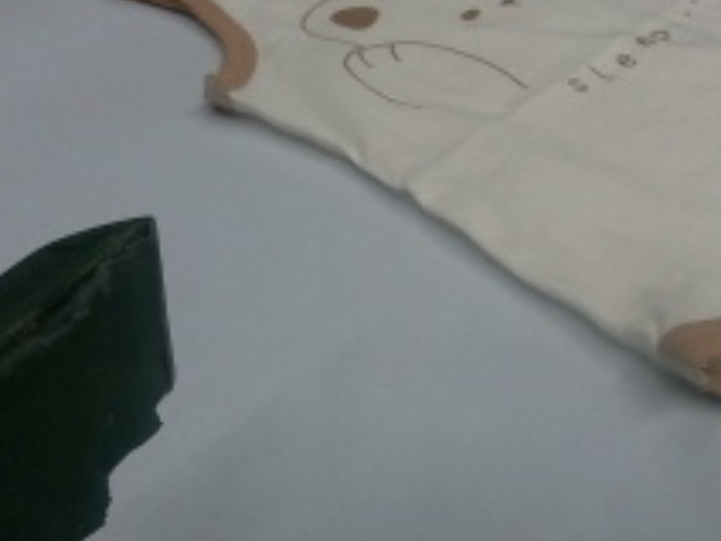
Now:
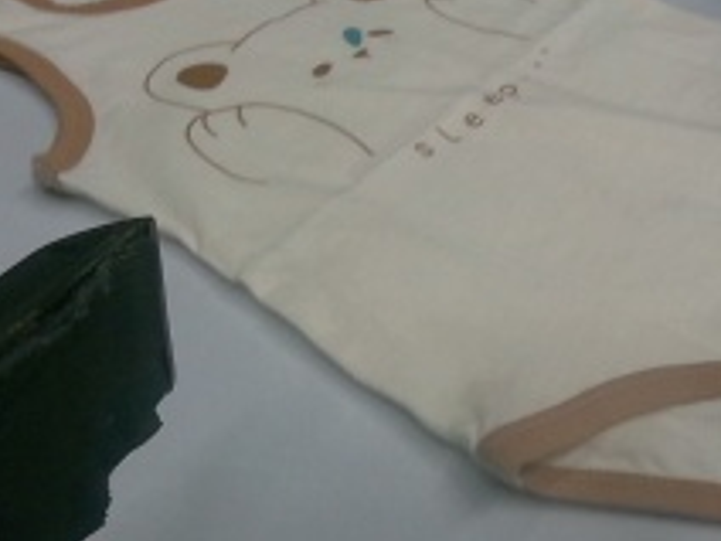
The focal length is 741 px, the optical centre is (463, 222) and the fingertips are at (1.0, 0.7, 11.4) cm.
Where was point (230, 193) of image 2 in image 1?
[390, 114]
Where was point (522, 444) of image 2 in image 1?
[704, 344]
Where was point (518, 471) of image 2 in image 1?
[703, 368]
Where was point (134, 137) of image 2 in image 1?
[295, 67]
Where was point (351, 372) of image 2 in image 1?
[520, 274]
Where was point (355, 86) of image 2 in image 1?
[504, 29]
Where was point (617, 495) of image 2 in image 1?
out of view
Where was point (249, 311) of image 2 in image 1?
[413, 217]
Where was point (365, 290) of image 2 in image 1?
[529, 203]
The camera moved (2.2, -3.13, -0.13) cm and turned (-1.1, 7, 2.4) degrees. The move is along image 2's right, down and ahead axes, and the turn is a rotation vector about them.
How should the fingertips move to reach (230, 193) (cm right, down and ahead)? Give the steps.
In image 1: (390, 114)
Lens distortion: small
With the camera's turn undone = (390, 114) rotated by (1.1, -7, -2.4) degrees = (292, 102)
Disparity in y = 102 - 193 = -91 px
Pixels from centre = 102 - 222 = -120 px
Depth = (focal length * move down - pixels from centre * move ahead) / disparity = (741 * (-3.13) - (-120) * (-0.13)) / (-91) = (-2319.33 - 15.6) / (-91) = -2334.93 / (-91) = 25.7 cm
Right of the camera = (x - centre x) * depth / focal length = (230 - 463) * 25.7 / 741 = -8.1 cm
Down from the camera = (y - centre y) * depth / focal length = (193 - 222) * 25.7 / 741 = -1.0 cm
From the fingertips = (right, down, depth) - fingertips = (-8.1, -1.0, 25.7) - (1.0, 0.7, 11.4) = (-9.1, -1.7, 14.3) cm
Is that point where the fingertips would close? no
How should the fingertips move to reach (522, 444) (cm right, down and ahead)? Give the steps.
In image 1: (704, 344)
Lens distortion: small
With the camera's turn undone = (704, 344) rotated by (1.1, -7, -2.4) degrees = (611, 318)
Disparity in y = 318 - 444 = -126 px
Pixels from centre = 318 - 222 = 96 px
Depth = (focal length * move down - pixels from centre * move ahead) / disparity = (741 * (-3.13) - 96 * (-0.13)) / (-126) = (-2319.33 - (-12.48)) / (-126) = -2306.85 / (-126) = 18.3 cm
Right of the camera = (x - centre x) * depth / focal length = (522 - 463) * 18.3 / 741 = 1.5 cm
Down from the camera = (y - centre y) * depth / focal length = (444 - 222) * 18.3 / 741 = 5.5 cm
From the fingertips = (right, down, depth) - fingertips = (1.5, 5.5, 18.3) - (1.0, 0.7, 11.4) = (0.5, 4.8, 6.9) cm
Is that point where the fingertips would close? no
